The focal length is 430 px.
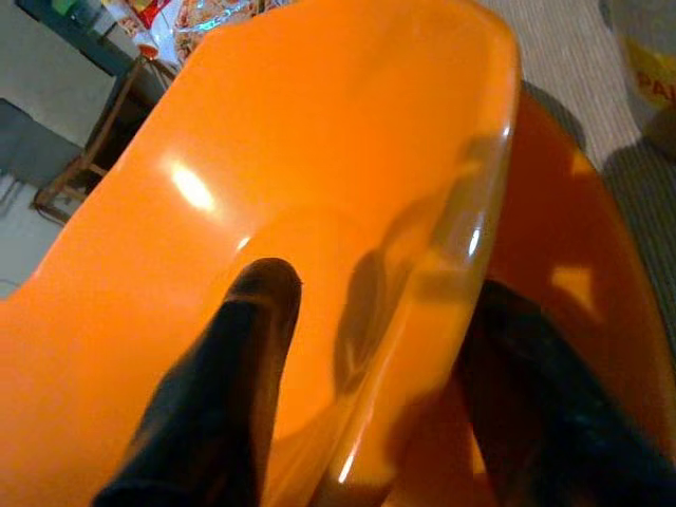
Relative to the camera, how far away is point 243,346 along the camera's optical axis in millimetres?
68

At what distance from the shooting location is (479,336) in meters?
0.076

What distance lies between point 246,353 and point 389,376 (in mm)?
22

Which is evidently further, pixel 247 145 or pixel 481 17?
pixel 247 145

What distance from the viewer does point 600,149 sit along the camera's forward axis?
0.372 ft

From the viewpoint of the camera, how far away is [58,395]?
0.610 ft

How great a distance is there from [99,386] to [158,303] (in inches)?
1.71

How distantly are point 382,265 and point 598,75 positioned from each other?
0.084 metres

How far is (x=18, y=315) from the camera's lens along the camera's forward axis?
0.627 ft

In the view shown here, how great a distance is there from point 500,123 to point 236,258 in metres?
0.156

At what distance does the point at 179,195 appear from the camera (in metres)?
0.209

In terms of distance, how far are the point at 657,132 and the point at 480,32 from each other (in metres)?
0.049

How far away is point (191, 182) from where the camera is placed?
0.208m

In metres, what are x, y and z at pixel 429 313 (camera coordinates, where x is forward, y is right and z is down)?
(0.064, 0.014, 0.009)

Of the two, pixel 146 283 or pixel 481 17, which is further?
pixel 146 283

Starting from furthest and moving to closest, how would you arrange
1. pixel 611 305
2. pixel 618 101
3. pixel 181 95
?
pixel 181 95 > pixel 618 101 > pixel 611 305

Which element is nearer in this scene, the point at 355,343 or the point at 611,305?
the point at 611,305

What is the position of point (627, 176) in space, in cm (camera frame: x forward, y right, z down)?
(10.4, 7.0, -1.8)

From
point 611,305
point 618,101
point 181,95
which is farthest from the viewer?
point 181,95

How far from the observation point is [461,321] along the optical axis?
64 millimetres

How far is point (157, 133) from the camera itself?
0.197m

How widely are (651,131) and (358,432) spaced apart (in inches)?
3.78

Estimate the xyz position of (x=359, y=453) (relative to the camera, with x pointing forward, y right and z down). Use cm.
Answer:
(6.1, 0.3, 2.9)
